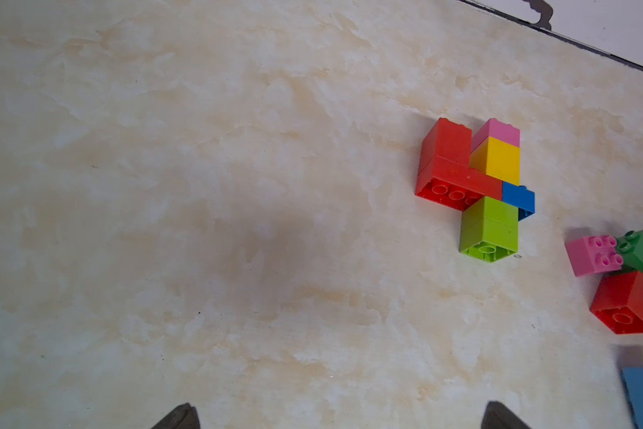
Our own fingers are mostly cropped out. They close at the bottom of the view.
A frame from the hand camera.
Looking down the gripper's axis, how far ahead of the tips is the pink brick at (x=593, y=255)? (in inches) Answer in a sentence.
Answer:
To be level with the pink brick at (x=593, y=255), the gripper must still advance 7 inches.
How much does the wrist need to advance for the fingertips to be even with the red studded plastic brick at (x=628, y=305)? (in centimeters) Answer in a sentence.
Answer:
The fingertips would draw level with the red studded plastic brick at (x=628, y=305) after a forward move of 14 centimeters.
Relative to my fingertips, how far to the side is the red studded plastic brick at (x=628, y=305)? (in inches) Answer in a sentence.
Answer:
In the left-right direction, the red studded plastic brick at (x=628, y=305) is displaced from the claw by 10 inches to the right.
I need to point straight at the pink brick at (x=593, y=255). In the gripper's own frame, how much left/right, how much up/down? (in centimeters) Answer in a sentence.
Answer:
The in-plane displacement from the gripper axis to the pink brick at (x=593, y=255) amounts to 23 centimeters to the right and 3 centimeters down.
